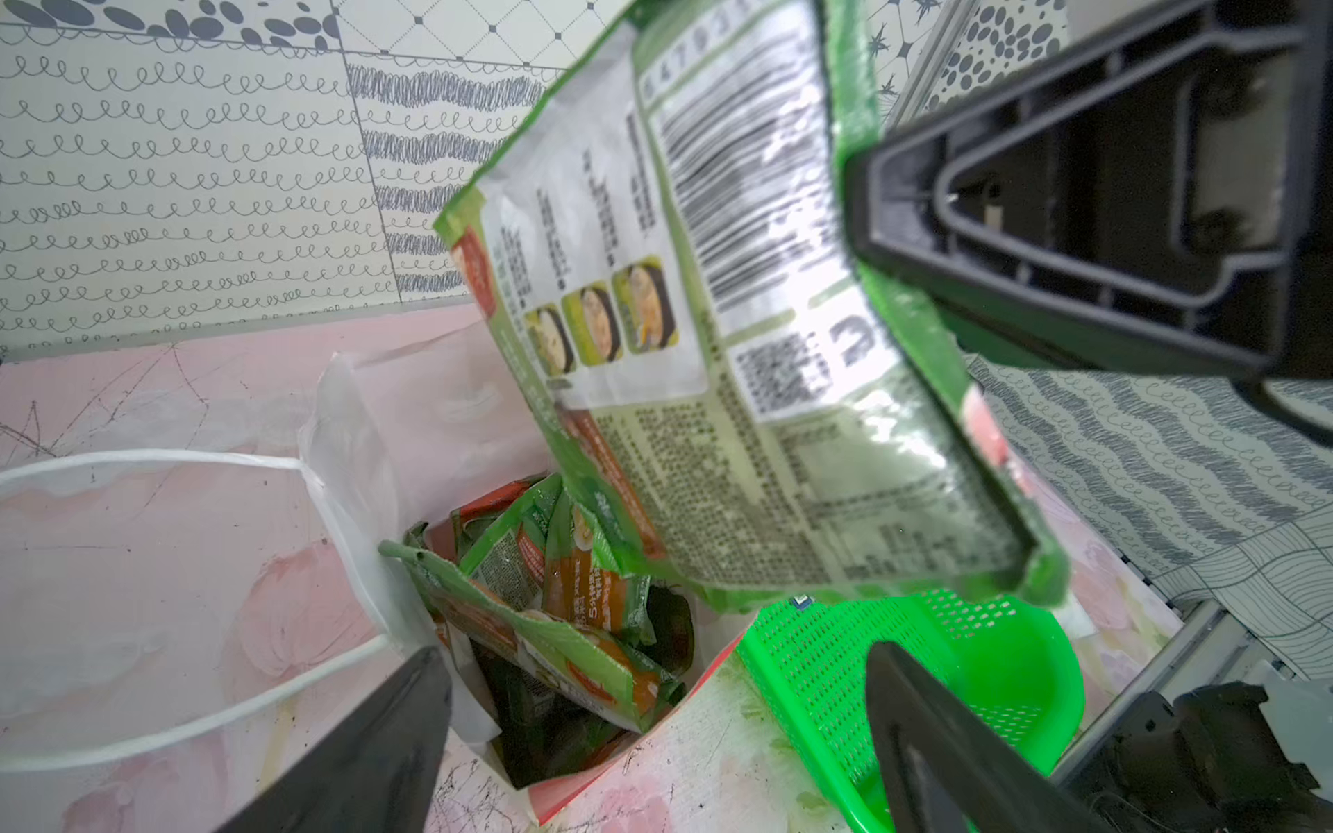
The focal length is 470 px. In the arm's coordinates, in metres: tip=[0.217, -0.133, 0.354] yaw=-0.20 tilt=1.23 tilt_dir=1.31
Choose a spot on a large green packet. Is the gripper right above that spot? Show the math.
Large green packet: at (743, 383)
Where the gripper would land: (578, 820)
Gap right in the image ≈ 0.007 m
Gap up in the image ≈ 0.032 m
Image right, in the arm's axes = (cos(yaw), sin(yaw)) = (cos(-0.20), sin(-0.20)) = (0.980, -0.199)
Image up, in the arm's axes = (-sin(yaw), cos(yaw)) = (0.199, 0.980)
Move = gap right × image right + gap up × image up = 0.007 × (0.980, -0.199) + 0.032 × (0.199, 0.980) = (0.013, 0.030) m
Target = tip + move = (0.217, -0.133) + (0.013, 0.030) = (0.230, -0.103) m
Length of the move = √(0.013² + 0.030²) = 0.033 m
Lined up (within 0.02 m)? 0.033 ≥ 0.02, so no
